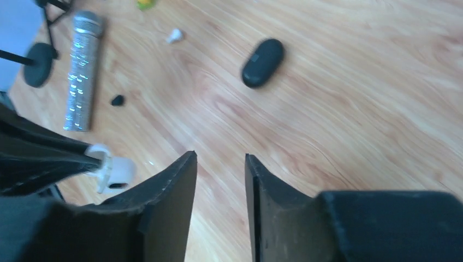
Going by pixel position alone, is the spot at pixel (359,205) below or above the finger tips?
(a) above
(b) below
(b) below
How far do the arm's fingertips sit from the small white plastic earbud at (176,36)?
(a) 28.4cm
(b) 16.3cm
(a) 28.4cm
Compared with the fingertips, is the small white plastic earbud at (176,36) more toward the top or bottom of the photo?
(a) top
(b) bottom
(a) top
